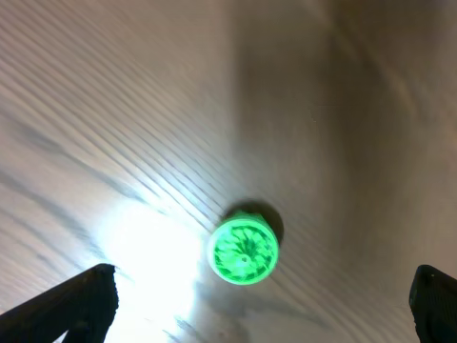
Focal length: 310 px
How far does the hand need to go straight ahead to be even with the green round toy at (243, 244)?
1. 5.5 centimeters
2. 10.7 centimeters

2. 10.7 centimeters

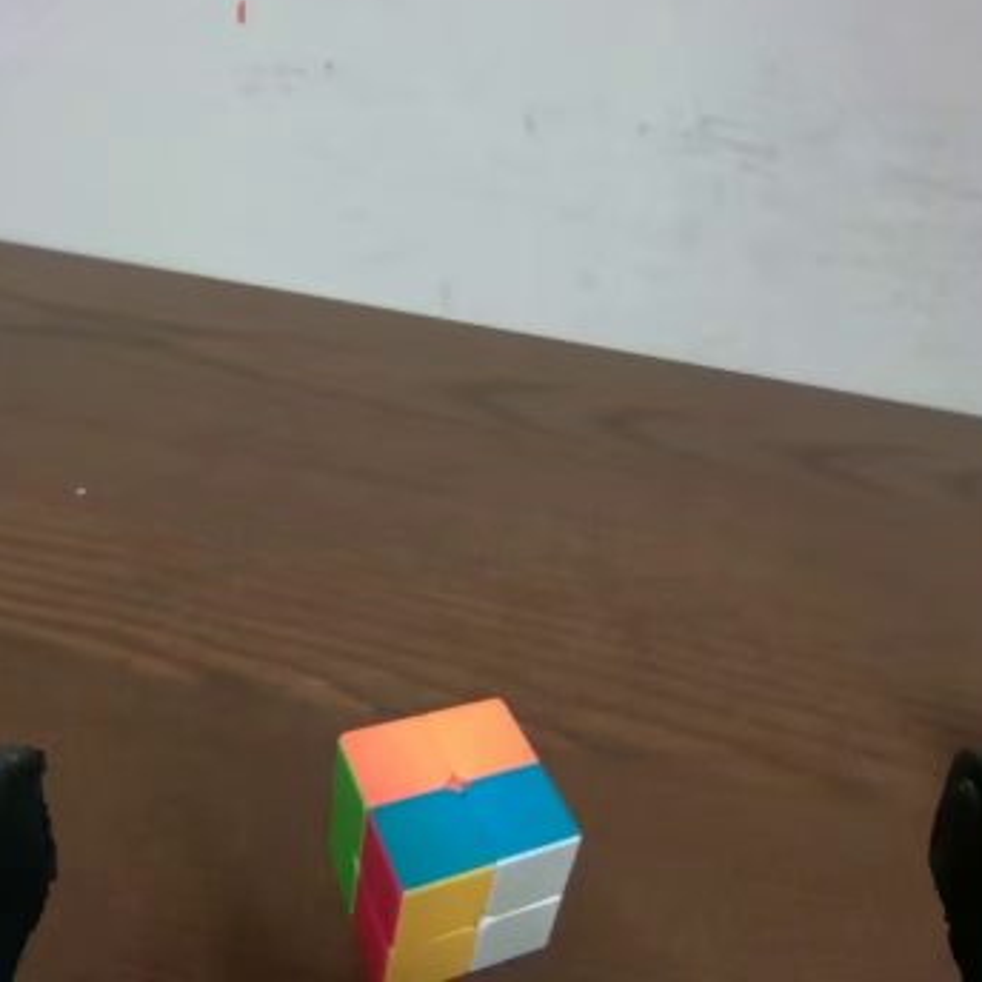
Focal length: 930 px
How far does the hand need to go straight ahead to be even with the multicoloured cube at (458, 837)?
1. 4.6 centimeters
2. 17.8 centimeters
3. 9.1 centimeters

3. 9.1 centimeters

